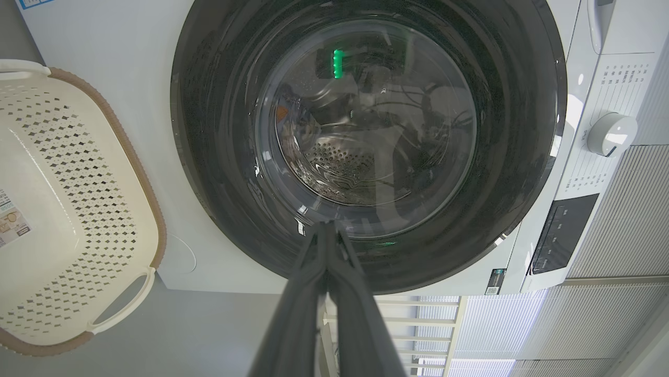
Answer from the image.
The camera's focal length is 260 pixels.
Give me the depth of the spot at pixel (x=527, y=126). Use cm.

25.6

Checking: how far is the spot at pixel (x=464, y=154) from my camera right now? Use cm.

31.0

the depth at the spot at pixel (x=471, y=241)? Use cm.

33.4

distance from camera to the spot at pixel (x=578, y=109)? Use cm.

26.5

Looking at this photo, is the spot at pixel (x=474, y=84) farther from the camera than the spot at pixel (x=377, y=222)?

No

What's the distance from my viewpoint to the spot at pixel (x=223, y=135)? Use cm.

30.3

